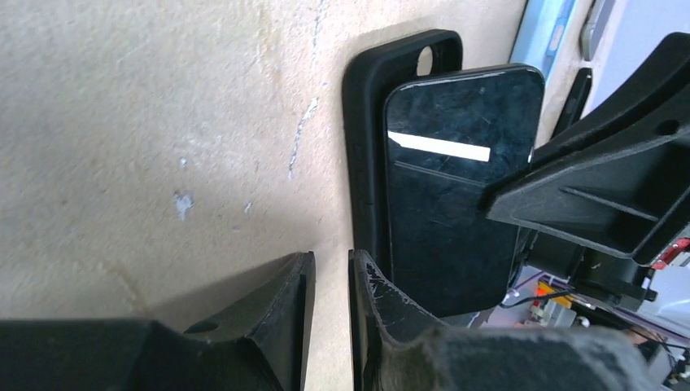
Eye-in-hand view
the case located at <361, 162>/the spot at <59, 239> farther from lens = The case located at <361, 162>
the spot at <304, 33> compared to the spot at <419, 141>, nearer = The spot at <304, 33>
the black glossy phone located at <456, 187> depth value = 16.4 centimeters
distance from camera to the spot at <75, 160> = 7.8 centimeters
